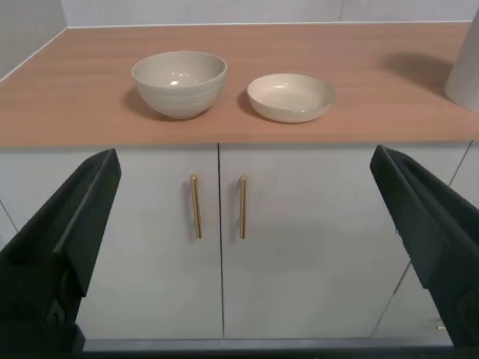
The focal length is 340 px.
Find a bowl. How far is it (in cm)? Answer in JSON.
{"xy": [179, 76], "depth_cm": 57.5}
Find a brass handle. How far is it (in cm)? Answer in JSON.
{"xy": [194, 176], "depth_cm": 55.2}
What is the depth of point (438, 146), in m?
0.53
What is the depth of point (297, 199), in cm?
59.8
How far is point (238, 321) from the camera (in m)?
0.89
